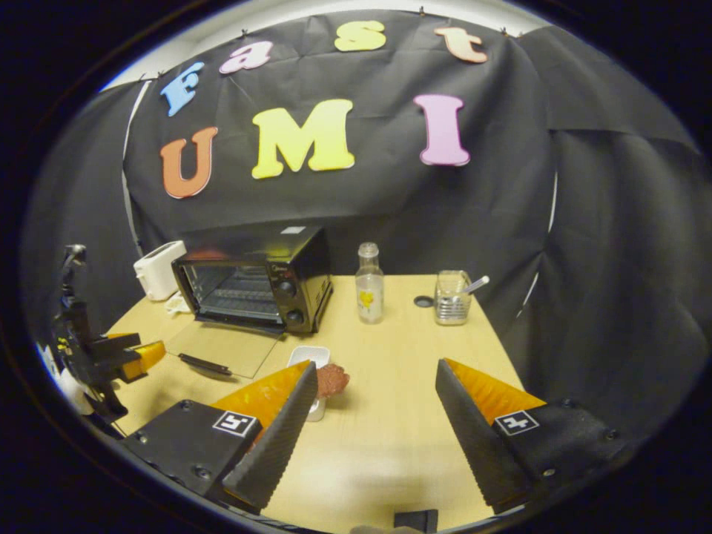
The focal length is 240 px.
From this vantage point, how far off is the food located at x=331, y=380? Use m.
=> Roughly 0.274 m.
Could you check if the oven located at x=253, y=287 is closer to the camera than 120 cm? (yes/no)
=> Yes.
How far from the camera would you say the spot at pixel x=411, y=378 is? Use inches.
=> Roughly 13.7 in.
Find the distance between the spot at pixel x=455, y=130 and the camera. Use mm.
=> Roughly 592 mm.
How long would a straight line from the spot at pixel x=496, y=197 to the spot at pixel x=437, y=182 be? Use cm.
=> Roughly 22.0 cm.
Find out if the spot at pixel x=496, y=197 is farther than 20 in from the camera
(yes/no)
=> Yes.
